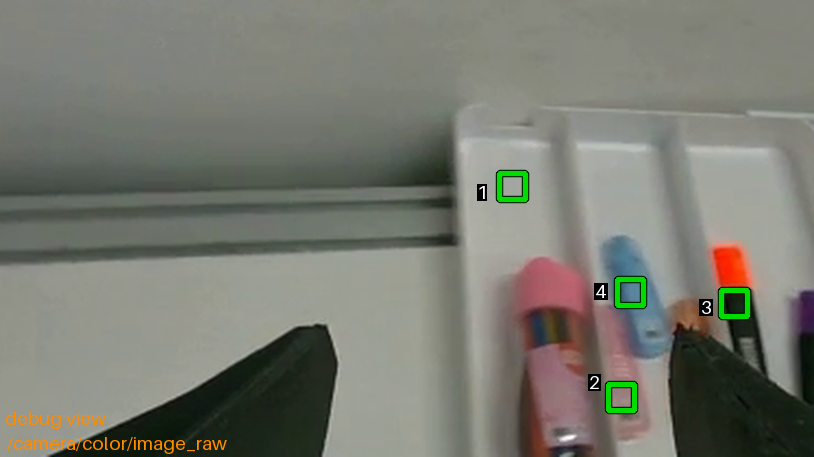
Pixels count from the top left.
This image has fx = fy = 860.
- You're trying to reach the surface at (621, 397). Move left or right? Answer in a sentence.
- With respect to the fingers, the surface at (621, 397) is located on the right.
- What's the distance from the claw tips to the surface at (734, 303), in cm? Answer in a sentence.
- Right now, the surface at (734, 303) is 42.7 centimeters from the gripper tips.
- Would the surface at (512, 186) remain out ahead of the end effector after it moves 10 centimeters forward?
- Yep
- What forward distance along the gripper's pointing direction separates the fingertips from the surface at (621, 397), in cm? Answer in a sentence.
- Only counting the approach direction, the surface at (621, 397) is forward of the fingertip plane by 17.5 centimeters.
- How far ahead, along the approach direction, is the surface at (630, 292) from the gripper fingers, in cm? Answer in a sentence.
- Projected onto the approach axis, the distance from the fingertips to the surface at (630, 292) comes to 24.6 centimeters.
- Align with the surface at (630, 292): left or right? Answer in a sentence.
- Relative to my fingers, the surface at (630, 292) is on my right.
